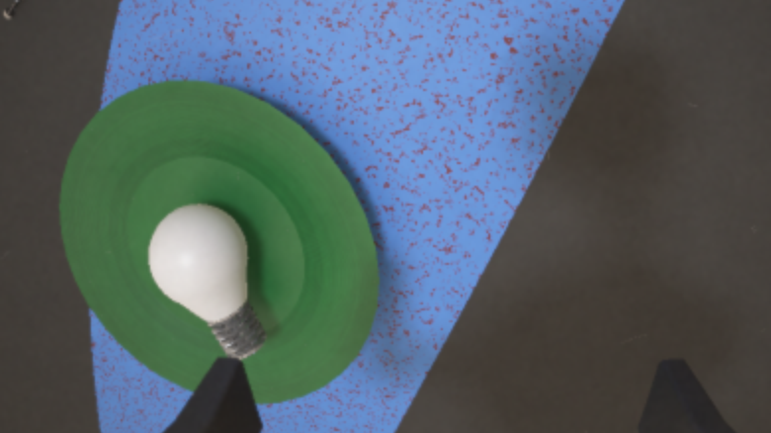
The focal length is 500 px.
The spot at pixel (339, 70): lateral and vertical shift needed to align the TCP?
A) right: 51 mm and down: 54 mm
B) left: 51 mm and down: 54 mm
C) left: 51 mm and up: 54 mm
D) right: 51 mm and up: 54 mm
C) left: 51 mm and up: 54 mm
is it lined up with the plate seen at (275, 212) within 46 mm or not
A) No
B) Yes
A) No
State whether the bulb seen at (208, 273) appears left or right of the gripper.
A) left
B) right
A) left
